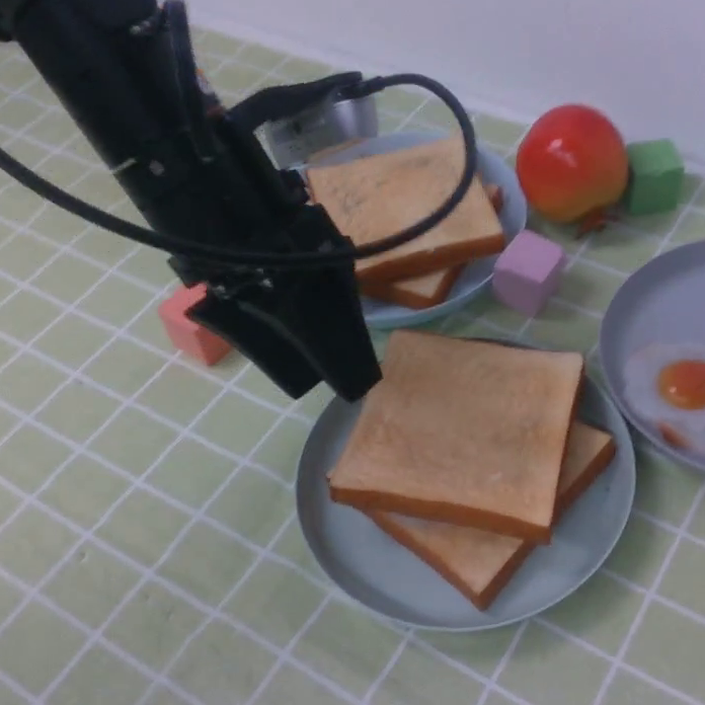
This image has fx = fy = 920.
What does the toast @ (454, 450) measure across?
11.3 cm

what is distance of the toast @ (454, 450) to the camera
48.6 cm

